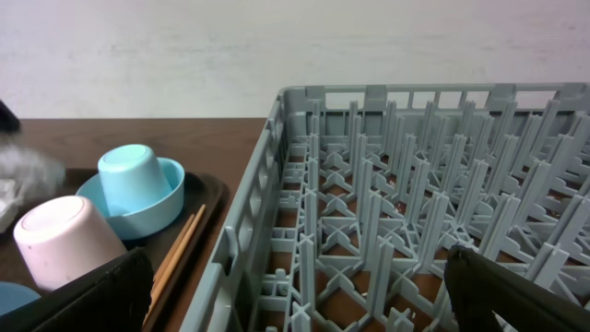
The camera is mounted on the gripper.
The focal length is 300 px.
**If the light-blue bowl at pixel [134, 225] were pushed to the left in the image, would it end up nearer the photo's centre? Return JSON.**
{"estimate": "no"}

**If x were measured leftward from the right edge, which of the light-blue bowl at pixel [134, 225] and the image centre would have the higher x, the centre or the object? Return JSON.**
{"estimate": "the object"}

